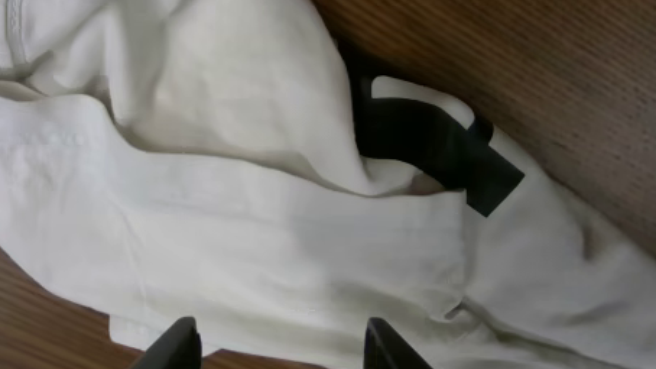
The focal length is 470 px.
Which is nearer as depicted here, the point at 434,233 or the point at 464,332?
the point at 434,233

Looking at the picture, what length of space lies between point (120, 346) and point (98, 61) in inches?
6.68

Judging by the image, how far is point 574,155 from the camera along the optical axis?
0.199 metres

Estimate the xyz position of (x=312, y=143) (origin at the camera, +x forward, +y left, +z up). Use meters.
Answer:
(0.168, 0.006, 0.014)

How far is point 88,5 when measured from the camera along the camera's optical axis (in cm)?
13.7

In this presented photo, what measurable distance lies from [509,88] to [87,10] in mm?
150

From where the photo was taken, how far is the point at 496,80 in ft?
0.588

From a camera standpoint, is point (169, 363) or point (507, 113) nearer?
point (169, 363)

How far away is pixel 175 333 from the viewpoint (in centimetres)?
8.3

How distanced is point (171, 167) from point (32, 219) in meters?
0.063

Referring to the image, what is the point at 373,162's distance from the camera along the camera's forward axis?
0.575 feet

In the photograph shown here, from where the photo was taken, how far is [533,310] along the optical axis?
0.224m

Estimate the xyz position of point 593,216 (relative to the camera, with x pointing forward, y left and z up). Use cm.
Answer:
(21.2, -11.3, -1.4)

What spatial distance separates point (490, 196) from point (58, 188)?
0.167 metres

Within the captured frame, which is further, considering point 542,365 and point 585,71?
point 542,365

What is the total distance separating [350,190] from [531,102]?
77 millimetres

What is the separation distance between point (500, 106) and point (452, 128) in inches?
0.97

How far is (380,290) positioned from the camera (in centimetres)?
20.3

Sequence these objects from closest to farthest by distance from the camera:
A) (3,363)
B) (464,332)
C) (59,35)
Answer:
(59,35) → (464,332) → (3,363)

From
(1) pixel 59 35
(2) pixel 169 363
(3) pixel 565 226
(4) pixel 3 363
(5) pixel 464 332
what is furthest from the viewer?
(4) pixel 3 363

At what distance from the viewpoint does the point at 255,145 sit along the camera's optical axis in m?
0.170

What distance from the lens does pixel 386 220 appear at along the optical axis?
0.598 feet

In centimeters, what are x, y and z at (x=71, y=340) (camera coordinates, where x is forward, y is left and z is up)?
(24.8, 14.2, -8.7)
